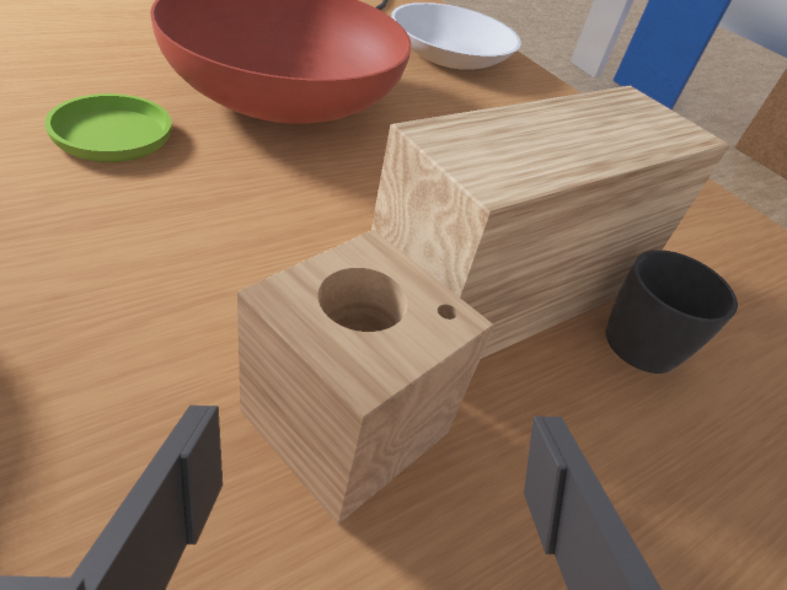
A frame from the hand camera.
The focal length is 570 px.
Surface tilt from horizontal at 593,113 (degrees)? 0
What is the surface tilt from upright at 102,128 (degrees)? 90
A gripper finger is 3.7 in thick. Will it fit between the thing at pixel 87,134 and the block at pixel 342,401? yes
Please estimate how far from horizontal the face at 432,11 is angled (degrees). 55
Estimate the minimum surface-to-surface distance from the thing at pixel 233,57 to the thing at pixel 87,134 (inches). 0.9
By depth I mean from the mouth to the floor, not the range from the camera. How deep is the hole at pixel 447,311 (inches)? 0.2
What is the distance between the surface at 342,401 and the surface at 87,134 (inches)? 10.9
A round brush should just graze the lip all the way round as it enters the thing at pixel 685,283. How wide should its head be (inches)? 1.8
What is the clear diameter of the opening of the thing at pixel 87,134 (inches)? 2.5
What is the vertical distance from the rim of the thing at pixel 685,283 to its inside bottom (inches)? 1.6
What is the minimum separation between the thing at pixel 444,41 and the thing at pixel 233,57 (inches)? 2.2
